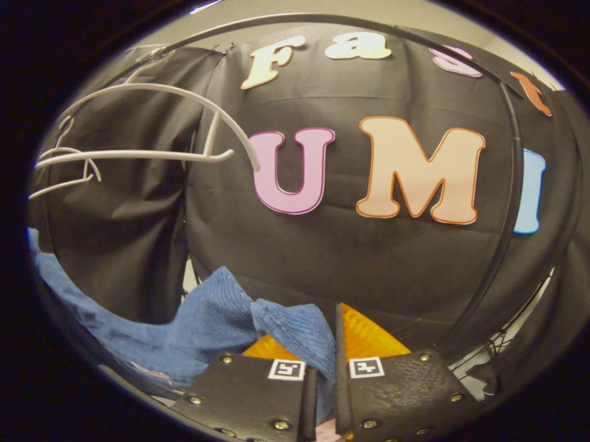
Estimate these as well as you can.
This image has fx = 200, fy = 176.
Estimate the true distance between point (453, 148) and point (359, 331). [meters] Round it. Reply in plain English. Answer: Estimated: 0.53 meters.
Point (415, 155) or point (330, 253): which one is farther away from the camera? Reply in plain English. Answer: Point (330, 253), it's more distant.
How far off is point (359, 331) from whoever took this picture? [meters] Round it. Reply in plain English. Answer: Approximately 0.09 meters.
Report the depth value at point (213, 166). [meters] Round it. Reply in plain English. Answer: Roughly 0.70 meters.
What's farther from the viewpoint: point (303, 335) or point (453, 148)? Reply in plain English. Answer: Point (453, 148) sits farther back.
